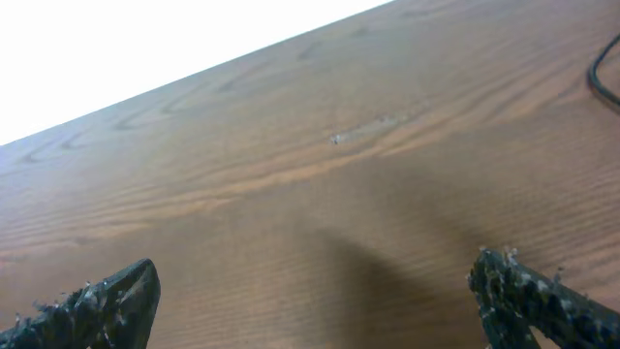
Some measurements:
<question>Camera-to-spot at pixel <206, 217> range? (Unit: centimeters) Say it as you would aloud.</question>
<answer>thirty-one centimetres</answer>
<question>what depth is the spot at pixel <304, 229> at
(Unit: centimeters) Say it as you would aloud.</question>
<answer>twenty-seven centimetres</answer>
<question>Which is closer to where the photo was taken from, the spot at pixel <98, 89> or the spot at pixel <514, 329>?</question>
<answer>the spot at pixel <514, 329></answer>
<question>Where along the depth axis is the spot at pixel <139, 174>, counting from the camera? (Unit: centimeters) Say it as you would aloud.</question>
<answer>forty-one centimetres</answer>
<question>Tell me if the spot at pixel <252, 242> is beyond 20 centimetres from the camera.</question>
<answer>yes</answer>
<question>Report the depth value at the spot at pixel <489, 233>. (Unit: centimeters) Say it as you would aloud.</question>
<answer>twenty-two centimetres</answer>
